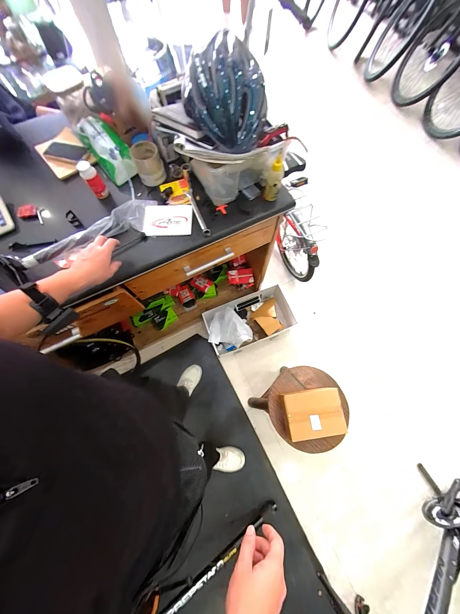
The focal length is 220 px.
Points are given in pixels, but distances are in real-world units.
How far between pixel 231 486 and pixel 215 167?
149.5cm

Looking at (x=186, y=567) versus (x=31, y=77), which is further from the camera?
(x=31, y=77)

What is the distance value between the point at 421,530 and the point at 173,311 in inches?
67.62

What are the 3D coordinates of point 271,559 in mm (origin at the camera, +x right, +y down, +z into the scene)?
(62, 376, 331)

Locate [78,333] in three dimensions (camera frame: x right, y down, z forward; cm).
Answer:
(-48.3, 8.5, 70.4)

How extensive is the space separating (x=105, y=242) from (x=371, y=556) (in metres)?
1.810

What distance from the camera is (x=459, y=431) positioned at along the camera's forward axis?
1313 millimetres

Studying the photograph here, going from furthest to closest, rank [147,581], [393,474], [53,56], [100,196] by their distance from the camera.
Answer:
[53,56]
[393,474]
[100,196]
[147,581]

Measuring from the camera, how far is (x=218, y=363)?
4.708ft

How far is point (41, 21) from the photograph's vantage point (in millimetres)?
1386

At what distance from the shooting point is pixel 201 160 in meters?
0.540

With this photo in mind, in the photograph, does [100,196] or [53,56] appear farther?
[53,56]

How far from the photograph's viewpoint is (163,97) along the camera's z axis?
0.624 metres

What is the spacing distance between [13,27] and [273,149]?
2257 millimetres

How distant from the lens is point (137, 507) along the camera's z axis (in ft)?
0.832

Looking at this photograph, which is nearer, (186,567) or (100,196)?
(100,196)

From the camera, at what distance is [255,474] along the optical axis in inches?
48.69

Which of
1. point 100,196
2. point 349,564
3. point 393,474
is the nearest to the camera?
point 100,196

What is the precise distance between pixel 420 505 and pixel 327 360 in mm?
839

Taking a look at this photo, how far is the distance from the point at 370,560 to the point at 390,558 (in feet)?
0.301

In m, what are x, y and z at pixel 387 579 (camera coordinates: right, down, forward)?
(0.741, 1.285, 1.046)

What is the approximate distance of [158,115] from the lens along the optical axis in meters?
0.537

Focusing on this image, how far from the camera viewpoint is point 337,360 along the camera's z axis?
1.602 m
